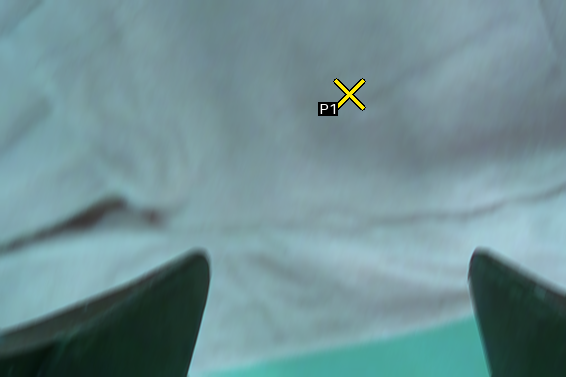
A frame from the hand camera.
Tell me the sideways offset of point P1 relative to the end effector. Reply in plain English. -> Something like 0.004 m to the right.
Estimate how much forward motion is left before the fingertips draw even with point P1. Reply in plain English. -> 0.071 m along the approach axis.
